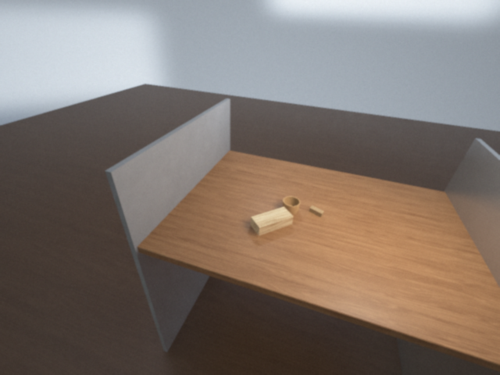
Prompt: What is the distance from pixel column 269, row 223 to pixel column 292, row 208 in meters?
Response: 0.138 m

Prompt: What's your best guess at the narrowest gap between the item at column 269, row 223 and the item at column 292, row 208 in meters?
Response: 0.010 m

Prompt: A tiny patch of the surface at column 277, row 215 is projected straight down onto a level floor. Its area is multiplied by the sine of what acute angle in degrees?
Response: 90°

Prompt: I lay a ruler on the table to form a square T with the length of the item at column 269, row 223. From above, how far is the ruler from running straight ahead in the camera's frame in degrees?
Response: 28°

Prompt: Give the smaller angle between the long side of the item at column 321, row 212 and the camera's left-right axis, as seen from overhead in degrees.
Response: 41°

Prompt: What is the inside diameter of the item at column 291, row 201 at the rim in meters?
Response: 0.064 m

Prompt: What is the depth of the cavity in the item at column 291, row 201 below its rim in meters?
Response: 0.043 m

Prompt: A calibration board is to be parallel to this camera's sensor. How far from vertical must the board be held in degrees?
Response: 34°

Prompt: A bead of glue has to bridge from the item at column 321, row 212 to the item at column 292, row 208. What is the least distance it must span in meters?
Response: 0.044 m

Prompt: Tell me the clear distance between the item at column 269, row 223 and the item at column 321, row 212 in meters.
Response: 0.111 m

